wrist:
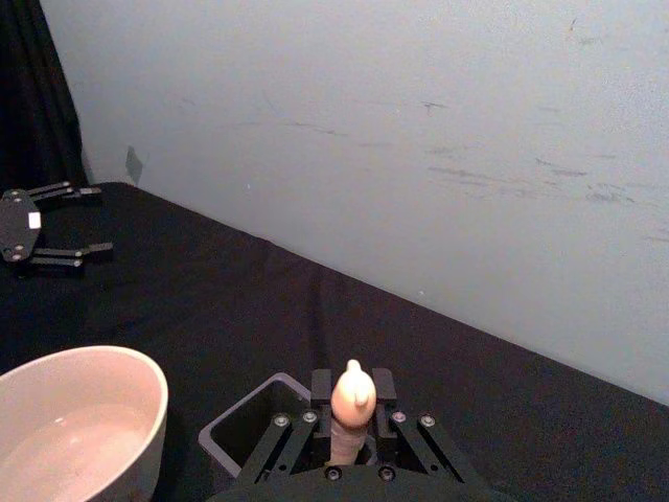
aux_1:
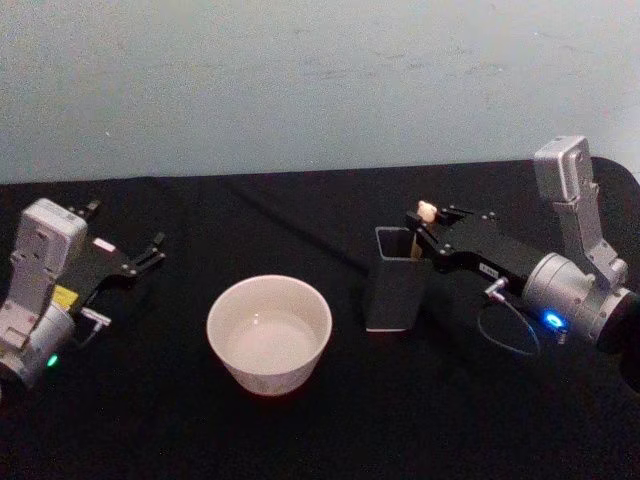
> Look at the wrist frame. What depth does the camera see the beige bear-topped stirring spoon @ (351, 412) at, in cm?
14.1 cm
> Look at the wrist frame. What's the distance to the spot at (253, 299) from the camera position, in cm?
47.7 cm
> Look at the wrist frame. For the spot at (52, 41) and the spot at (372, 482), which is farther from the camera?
the spot at (52, 41)
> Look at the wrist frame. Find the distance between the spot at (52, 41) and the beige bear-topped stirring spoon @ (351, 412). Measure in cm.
97.8 cm
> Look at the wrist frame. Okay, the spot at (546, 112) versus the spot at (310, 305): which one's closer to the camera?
the spot at (546, 112)
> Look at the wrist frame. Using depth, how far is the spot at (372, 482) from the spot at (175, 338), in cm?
36.5 cm
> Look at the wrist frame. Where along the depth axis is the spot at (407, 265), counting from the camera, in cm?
47.2 cm
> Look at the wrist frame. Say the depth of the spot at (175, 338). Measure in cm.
41.7 cm
